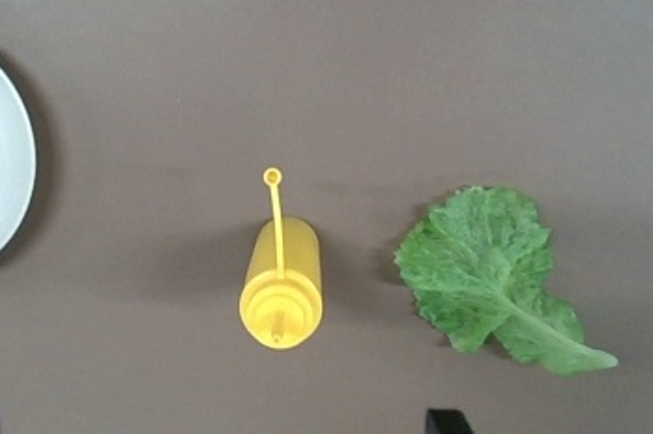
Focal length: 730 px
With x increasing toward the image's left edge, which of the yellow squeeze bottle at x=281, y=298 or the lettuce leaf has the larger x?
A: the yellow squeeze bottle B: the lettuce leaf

A

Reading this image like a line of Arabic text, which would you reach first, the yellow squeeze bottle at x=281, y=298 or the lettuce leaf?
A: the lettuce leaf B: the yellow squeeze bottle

A

